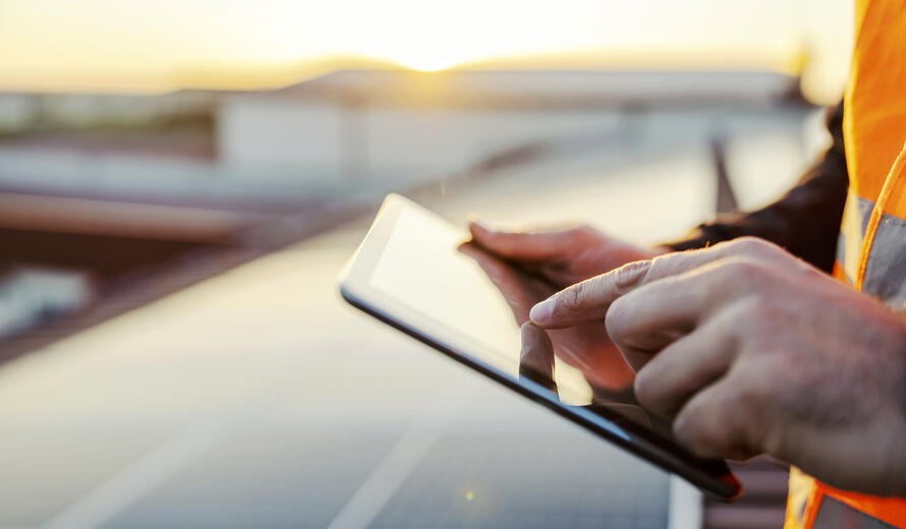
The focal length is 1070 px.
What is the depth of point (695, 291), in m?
0.413
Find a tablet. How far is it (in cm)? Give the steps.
Location: (490, 335)
Edges: (367, 234), (737, 493)
Size in pixels = √((737 - 367)² + (493 - 234)²) = 452 px
Physical size ≈ 21.5 cm
Depth = focal length × physical size / size in pixels = 1070 × 21.5 / 452 = 50.9 cm
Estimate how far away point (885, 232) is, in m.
0.500
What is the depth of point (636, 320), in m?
0.424
